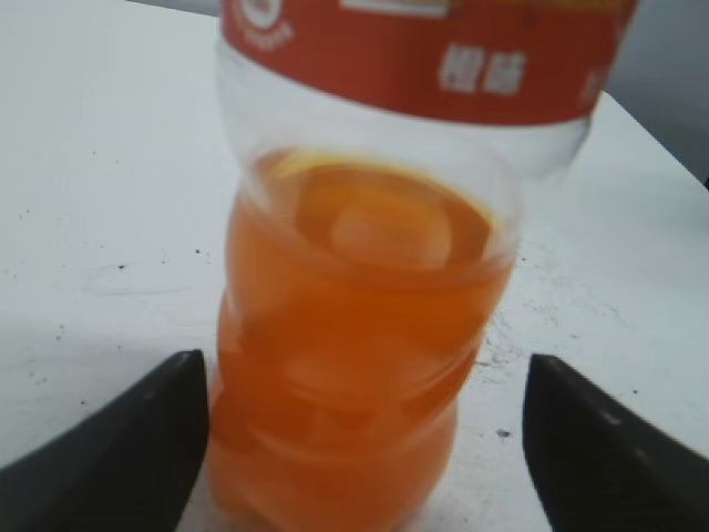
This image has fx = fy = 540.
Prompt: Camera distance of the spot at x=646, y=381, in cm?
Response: 19.5

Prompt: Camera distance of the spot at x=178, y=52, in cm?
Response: 40.1

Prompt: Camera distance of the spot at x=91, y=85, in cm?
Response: 33.4

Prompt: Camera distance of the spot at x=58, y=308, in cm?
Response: 18.3

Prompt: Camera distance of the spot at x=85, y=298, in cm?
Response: 18.9

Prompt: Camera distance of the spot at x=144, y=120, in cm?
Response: 30.7

